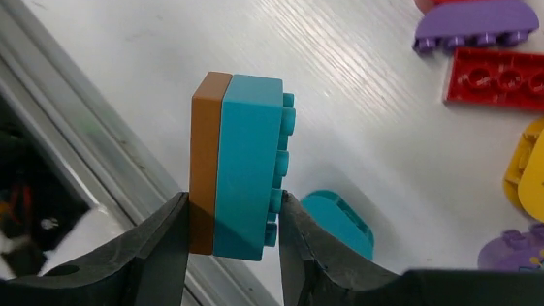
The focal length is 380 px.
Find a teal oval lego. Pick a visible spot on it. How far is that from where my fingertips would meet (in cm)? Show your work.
Where the fingertips would meet: pixel (233, 202), depth ≈ 14.9 cm
Teal oval lego: pixel (325, 204), depth ≈ 25.1 cm
Ahead = object depth - fingertip depth = 25.1 - 14.9 = 10.2 cm
Right of the fingertips ≈ 5.6 cm
Down from the fingertips ≈ 1.5 cm
Total distance = √(ahead² + right² + down²) = √(10.2² + 5.6² + 1.5²) = 11.7 cm
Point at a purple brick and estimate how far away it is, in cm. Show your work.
Position in the image: (504, 20)
Edge pixels: (473, 0), (476, 45)
Size in the image = √((476 - 473)² + (45 - 0)²) = 45 px
Real size ≈ 2.5 cm
Depth = focal length × real size / size in the image = 380 × 2.5 / 45 = 21.1 cm
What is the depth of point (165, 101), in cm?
32.4
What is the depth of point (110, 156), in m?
0.35
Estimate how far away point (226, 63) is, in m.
0.30
